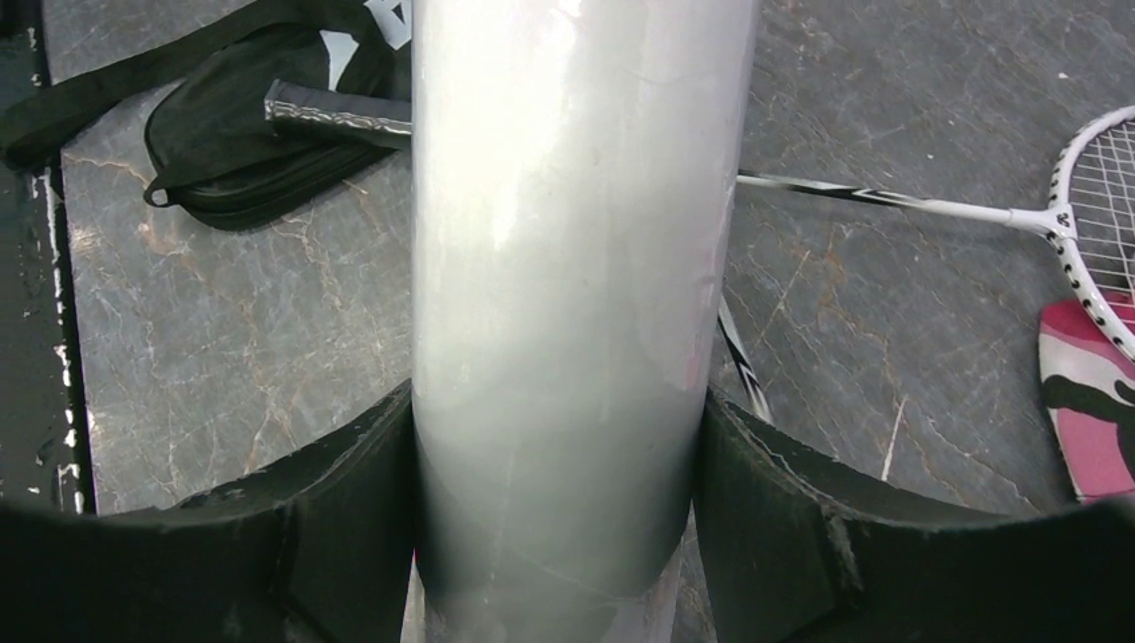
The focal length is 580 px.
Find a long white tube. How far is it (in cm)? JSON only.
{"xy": [581, 94], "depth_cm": 8.6}
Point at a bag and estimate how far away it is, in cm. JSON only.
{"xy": [238, 173], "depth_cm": 31.1}
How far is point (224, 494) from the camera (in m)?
0.077
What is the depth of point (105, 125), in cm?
34.6
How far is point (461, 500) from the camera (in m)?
0.107
